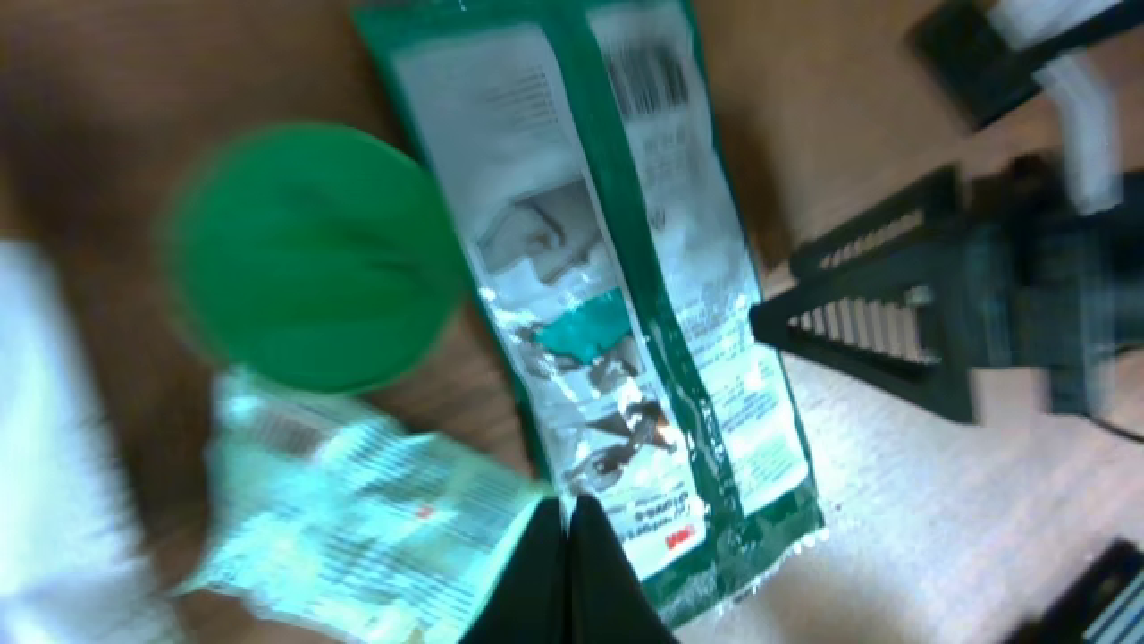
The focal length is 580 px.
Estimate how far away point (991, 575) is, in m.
0.381
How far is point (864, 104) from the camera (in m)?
0.315
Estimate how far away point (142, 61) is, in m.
0.195
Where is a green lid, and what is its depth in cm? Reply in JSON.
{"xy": [315, 260], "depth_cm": 13.9}
